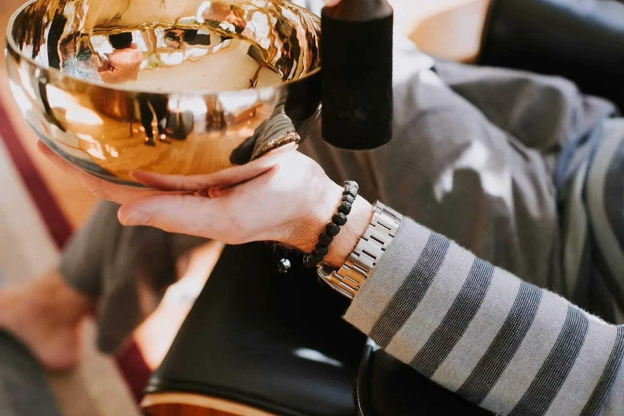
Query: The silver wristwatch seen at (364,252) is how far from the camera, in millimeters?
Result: 516
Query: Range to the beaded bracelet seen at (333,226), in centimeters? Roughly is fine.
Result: 52
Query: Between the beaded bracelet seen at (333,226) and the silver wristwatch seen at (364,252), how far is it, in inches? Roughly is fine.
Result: 1
